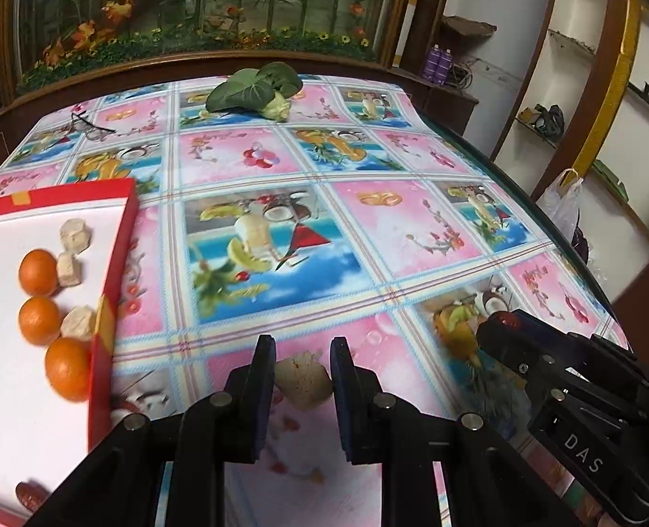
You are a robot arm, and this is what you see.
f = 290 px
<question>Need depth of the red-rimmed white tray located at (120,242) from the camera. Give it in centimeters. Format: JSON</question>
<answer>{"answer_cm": 15.9}</answer>
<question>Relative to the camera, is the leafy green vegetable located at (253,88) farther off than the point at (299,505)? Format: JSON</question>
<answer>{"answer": true}</answer>
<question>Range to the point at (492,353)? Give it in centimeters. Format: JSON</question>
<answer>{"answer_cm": 13.7}</answer>
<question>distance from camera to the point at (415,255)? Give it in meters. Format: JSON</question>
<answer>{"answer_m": 0.236}</answer>
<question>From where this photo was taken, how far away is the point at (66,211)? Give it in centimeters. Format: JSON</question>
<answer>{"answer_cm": 17.7}</answer>
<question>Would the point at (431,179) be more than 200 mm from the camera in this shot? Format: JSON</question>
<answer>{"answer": true}</answer>
